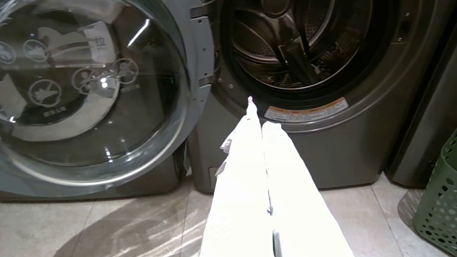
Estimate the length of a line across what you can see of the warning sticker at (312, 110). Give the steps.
Physical size ≈ 24.5 cm
Opposite edges: (265, 116), (348, 106)
Apparent size = √((348 − 265)² + (116 − 106)²) = 84 px
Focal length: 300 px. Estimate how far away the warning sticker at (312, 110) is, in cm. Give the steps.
Distance = focal length × physical size ÷ apparent size = 300 × 24.5 ÷ 84 = 87.5 cm
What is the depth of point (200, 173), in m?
1.017
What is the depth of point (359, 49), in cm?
84.6
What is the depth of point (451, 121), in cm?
87.9
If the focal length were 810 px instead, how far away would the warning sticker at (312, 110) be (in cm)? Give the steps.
Distance = focal length × physical size ÷ apparent size = 810 × 24.5 ÷ 84 = 236.2 cm
